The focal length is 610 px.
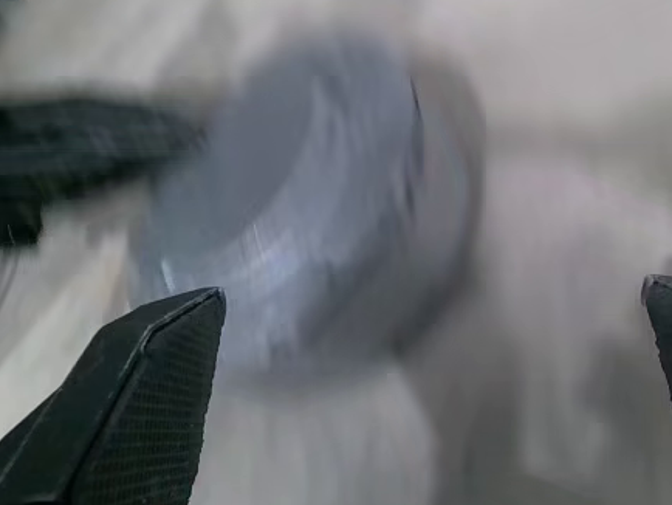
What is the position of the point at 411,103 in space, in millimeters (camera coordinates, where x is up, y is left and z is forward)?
(37, -19, 151)

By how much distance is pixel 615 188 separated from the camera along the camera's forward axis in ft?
0.432

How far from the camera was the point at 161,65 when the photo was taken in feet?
1.025

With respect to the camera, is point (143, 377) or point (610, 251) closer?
point (143, 377)

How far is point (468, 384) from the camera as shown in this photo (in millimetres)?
137

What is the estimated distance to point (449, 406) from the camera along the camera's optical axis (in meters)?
0.138

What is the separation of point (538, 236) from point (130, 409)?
101mm

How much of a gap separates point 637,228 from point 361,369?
0.073 m

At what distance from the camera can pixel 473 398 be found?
0.444 ft

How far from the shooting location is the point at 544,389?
126 mm

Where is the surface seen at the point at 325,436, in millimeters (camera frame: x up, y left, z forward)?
(-47, 2, 157)

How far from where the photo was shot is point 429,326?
147 millimetres

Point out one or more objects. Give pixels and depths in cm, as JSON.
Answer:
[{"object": "blurred puck", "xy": [308, 203], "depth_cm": 14.7}]

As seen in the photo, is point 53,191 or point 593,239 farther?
point 53,191

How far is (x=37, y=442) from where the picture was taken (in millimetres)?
63

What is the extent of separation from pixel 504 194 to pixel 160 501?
0.105 m

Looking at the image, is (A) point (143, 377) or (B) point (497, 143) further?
(B) point (497, 143)

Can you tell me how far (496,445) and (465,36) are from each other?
118 mm
